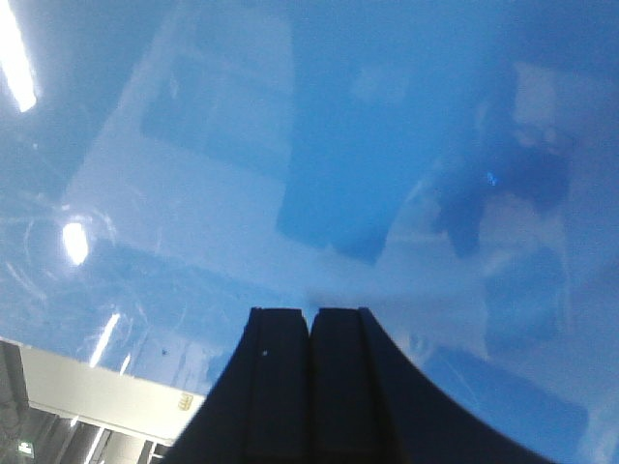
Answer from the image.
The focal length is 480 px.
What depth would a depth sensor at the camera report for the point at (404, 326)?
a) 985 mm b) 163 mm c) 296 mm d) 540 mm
b
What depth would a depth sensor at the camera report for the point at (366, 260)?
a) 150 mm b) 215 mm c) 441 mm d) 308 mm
a
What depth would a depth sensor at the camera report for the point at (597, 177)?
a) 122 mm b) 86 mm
a
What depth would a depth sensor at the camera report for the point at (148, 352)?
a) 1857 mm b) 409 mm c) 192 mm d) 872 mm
c
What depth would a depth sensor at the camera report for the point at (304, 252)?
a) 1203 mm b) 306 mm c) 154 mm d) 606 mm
c
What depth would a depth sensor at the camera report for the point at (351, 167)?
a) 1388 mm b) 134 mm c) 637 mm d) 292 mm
b
